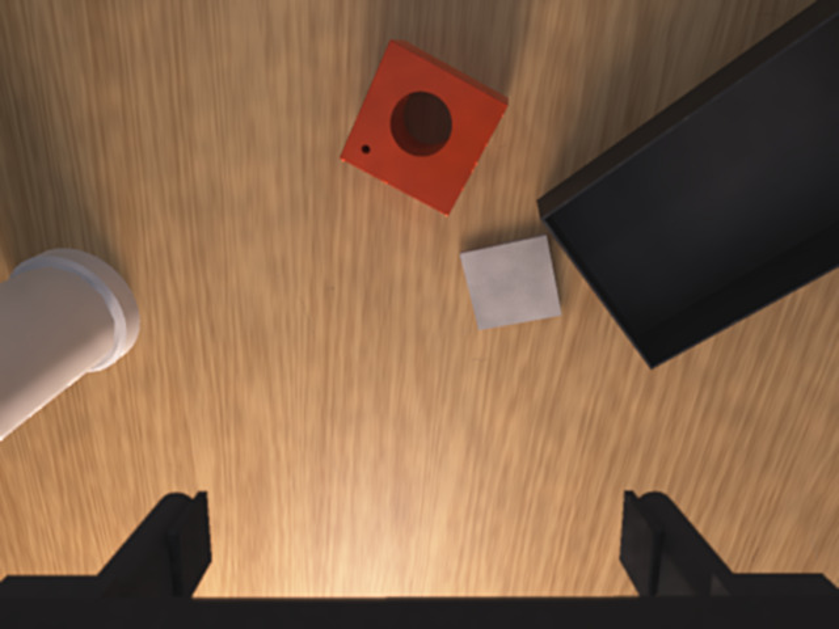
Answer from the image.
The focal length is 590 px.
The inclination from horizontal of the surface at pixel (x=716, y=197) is 0 degrees.
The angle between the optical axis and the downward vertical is 25 degrees.
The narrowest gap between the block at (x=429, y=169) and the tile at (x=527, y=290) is 3.4 centimetres.
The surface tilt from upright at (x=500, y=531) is 90 degrees.
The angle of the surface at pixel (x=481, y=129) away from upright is 90 degrees.
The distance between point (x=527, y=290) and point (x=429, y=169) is 10.8 centimetres.
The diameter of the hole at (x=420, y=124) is 3.3 centimetres.
